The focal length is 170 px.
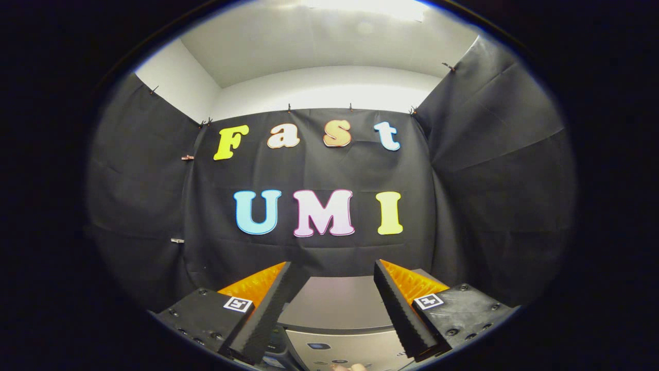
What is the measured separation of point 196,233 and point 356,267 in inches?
43.61

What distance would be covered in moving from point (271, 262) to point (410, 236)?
87.3 centimetres

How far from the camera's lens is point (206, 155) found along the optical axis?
40.44 inches

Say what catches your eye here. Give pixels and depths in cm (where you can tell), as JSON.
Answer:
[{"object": "washing machine", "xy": [334, 304], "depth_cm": 31.8}, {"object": "control panel", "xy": [329, 350]}]

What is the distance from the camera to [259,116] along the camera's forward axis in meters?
1.162

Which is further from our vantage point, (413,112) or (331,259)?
(413,112)

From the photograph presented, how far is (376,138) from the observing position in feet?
3.720

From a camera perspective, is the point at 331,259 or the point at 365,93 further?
the point at 365,93

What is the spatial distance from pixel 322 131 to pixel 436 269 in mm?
1338

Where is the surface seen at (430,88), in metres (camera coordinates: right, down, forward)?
(1.321, -1.629, 1.561)

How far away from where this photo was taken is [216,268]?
813 millimetres

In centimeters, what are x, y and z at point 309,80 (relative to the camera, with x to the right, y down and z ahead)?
(-28.9, -155.9, 158.3)

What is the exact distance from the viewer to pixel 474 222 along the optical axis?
2.114 feet

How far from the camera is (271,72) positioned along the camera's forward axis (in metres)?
1.684

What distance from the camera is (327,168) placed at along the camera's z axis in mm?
1067

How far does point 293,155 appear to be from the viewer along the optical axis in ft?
3.525

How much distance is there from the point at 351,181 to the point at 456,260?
0.890 m

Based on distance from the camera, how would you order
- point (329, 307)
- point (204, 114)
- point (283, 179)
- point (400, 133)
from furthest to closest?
point (204, 114), point (400, 133), point (283, 179), point (329, 307)
